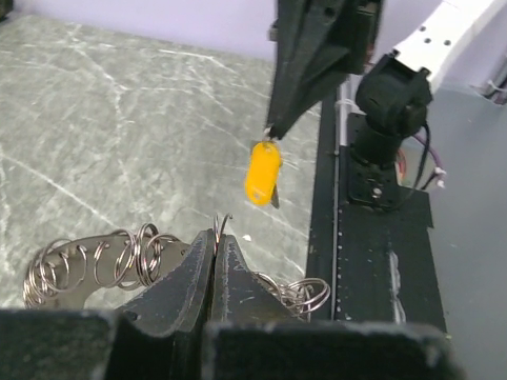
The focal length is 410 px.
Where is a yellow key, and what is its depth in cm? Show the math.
Position in the image: (265, 157)
Edge pixels: (248, 170), (277, 176)
Size in pixels = √((277 - 248)² + (176 - 170)²) = 30 px
Actual size ≈ 2.0 cm
Depth = focal length · actual size / size in pixels = 410 · 2.0 / 30 = 27.3 cm
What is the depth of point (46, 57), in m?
0.708
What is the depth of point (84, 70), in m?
0.695
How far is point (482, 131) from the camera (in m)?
0.691
